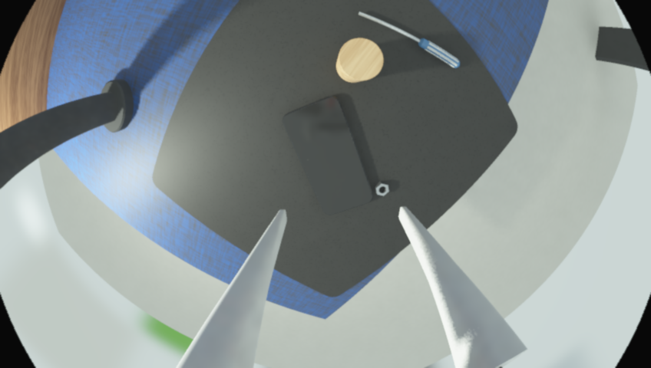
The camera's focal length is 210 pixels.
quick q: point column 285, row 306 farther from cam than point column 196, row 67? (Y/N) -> Y
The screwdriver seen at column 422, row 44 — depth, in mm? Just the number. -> 188
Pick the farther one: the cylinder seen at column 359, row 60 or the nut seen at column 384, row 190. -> nut
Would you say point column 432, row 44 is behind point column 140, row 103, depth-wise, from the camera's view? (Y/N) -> N
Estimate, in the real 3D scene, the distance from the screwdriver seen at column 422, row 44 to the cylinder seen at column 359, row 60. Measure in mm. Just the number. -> 104
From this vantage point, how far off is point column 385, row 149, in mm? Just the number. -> 256
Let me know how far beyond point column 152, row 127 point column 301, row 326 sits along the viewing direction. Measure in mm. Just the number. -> 1819
